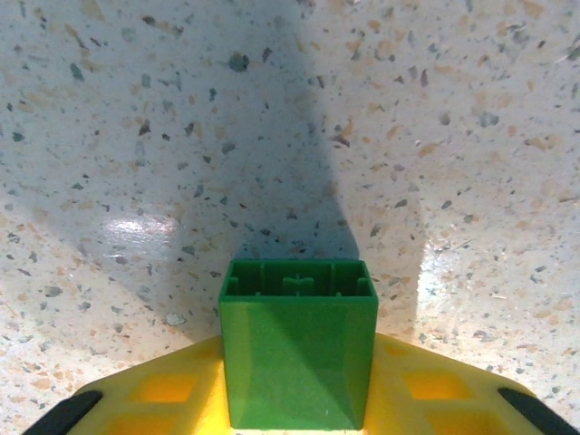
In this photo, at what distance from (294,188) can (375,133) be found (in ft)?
0.065

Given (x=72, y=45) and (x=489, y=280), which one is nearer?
(x=72, y=45)

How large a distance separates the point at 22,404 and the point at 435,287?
0.120 meters

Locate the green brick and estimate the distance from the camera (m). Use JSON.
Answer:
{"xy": [298, 340], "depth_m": 0.071}

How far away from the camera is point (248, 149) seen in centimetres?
7.2

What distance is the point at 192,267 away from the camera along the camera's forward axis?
0.274ft

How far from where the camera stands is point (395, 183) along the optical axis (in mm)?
75

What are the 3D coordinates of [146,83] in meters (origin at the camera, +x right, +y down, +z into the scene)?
(-0.028, -0.026, 0.067)

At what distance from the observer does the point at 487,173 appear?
75 millimetres

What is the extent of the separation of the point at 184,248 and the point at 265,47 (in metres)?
0.046

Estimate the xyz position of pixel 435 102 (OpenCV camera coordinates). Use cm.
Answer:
(2.8, -2.3, 6.9)

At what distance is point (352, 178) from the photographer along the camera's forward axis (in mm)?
75

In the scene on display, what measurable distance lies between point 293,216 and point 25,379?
0.089m

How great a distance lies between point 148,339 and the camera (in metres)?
0.092

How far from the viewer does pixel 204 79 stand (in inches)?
2.64

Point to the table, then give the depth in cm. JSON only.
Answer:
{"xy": [136, 109], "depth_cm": 6.9}

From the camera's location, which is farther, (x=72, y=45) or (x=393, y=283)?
(x=393, y=283)

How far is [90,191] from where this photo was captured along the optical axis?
0.249ft
